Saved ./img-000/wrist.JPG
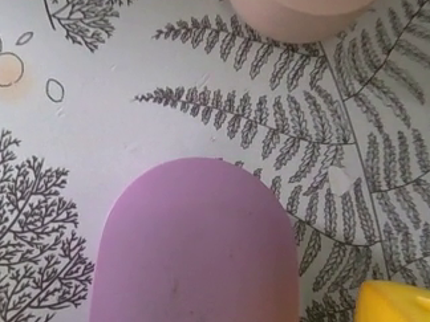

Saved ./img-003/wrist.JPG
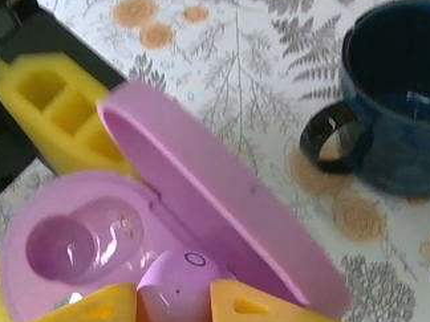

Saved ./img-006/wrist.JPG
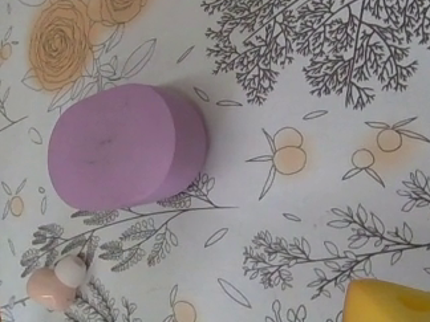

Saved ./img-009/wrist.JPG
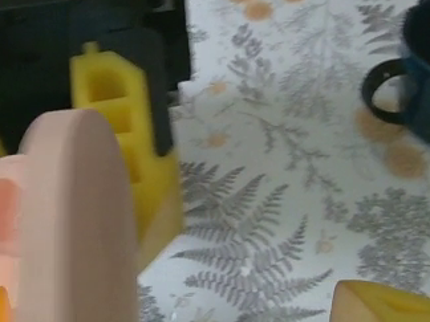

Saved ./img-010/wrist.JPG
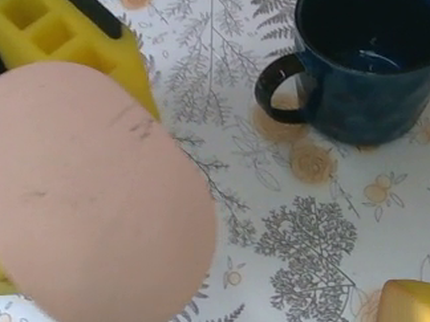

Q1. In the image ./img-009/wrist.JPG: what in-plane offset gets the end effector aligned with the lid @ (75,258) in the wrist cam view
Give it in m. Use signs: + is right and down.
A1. [-0.015, -0.018]

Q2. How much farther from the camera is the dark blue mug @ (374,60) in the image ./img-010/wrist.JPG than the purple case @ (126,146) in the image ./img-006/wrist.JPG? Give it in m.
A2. 0.190

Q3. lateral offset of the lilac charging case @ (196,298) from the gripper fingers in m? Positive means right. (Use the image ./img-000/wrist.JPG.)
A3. +0.005

